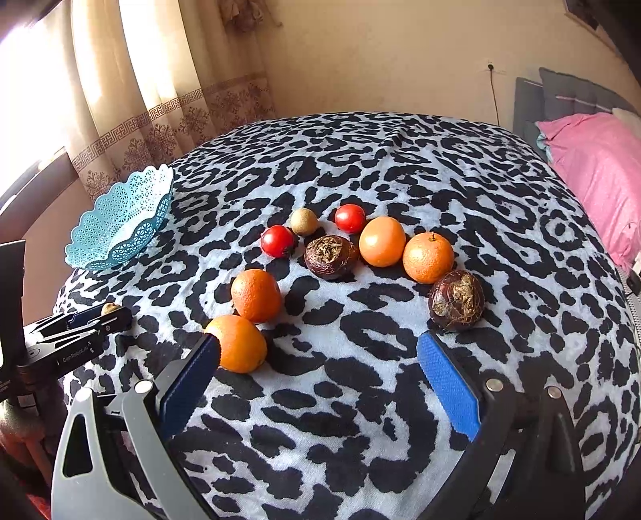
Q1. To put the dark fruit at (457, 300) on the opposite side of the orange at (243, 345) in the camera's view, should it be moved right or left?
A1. left

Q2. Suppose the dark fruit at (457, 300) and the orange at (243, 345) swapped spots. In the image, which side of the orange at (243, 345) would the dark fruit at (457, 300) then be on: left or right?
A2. left

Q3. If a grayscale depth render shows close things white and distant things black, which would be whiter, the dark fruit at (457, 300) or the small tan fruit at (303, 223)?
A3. the dark fruit

